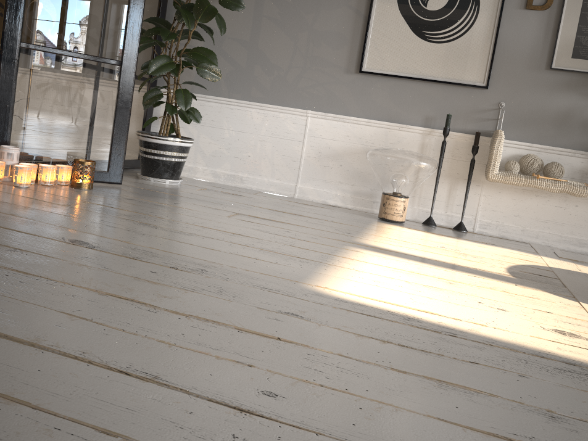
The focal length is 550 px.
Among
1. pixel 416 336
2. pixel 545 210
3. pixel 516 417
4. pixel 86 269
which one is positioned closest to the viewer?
pixel 516 417

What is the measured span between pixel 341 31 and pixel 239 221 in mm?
1670

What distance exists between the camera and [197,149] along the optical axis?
12.8 ft

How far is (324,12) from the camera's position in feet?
11.6

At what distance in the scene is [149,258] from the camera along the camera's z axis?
67.3 inches

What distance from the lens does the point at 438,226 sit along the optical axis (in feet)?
11.2

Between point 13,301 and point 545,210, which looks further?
point 545,210

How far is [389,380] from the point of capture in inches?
43.8

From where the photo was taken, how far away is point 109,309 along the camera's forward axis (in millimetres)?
1248

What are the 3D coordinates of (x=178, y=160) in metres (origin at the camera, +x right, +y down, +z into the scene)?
(-0.72, -0.38, 3.39)

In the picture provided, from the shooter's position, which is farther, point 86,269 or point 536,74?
point 536,74

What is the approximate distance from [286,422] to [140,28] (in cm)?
251

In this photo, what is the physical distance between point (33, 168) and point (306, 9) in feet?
6.57

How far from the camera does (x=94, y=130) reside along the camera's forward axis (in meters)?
2.89

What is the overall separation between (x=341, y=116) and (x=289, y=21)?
0.75 metres

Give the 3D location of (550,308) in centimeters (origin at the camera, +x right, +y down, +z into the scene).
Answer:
(86, 30, 185)

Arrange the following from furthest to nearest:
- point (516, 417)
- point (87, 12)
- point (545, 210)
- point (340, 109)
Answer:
point (340, 109), point (545, 210), point (87, 12), point (516, 417)

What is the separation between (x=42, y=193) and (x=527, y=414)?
2.16 metres

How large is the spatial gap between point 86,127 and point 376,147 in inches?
69.5

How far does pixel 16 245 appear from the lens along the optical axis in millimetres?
1628

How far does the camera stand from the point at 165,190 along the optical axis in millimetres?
3127

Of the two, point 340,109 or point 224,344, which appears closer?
point 224,344

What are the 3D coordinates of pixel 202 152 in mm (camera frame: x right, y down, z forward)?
(-652, -490, 3886)
